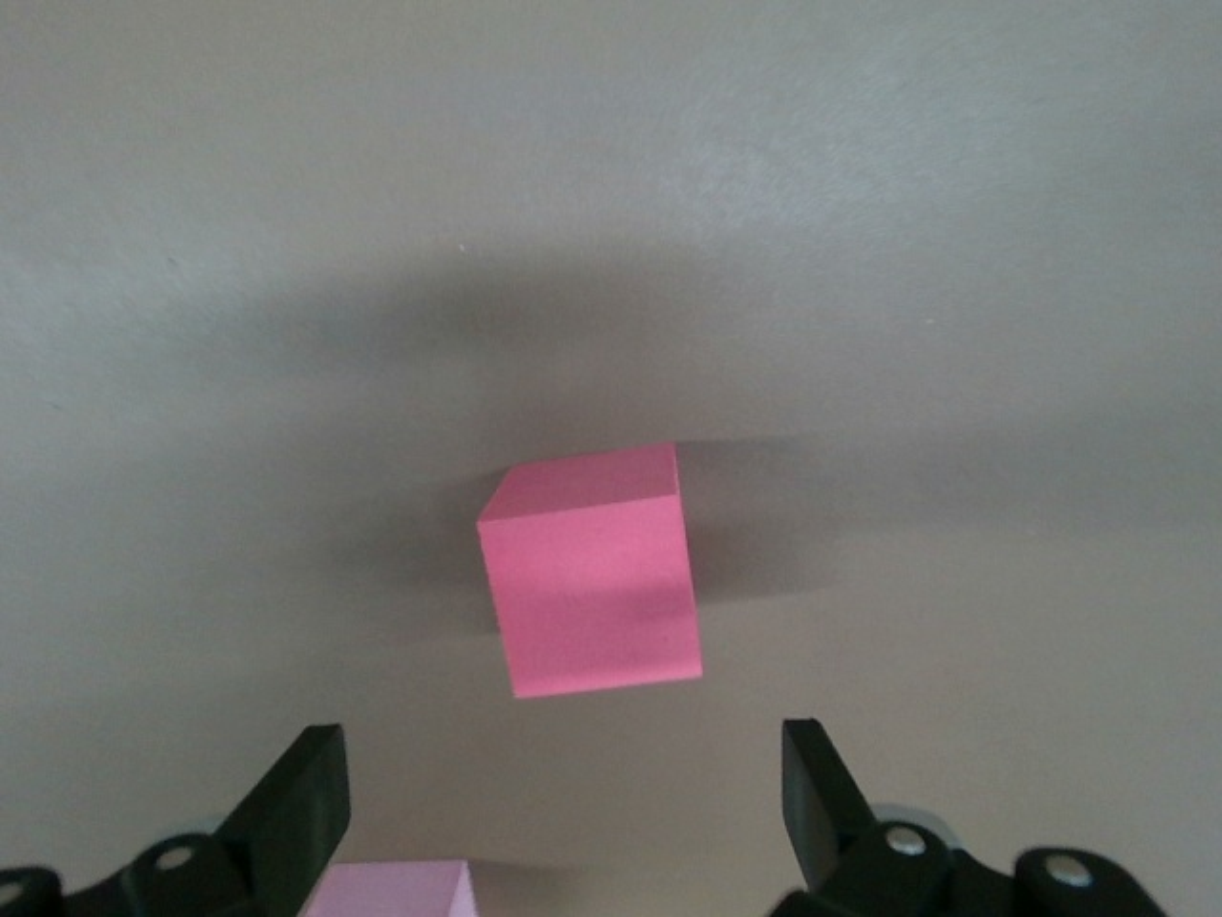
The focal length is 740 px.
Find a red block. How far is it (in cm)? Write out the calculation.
Position in the image: (587, 572)
Edges: (490, 585), (689, 559)
Apparent size = sqrt((689 - 490)^2 + (585 - 559)^2) = 201 px
Actual size ≈ 5.6 cm
Depth = focal length * actual size / apparent size = 740 * 5.6 / 201 = 20.6 cm
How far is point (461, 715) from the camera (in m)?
0.302
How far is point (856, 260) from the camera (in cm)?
23.9
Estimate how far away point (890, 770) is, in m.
0.296
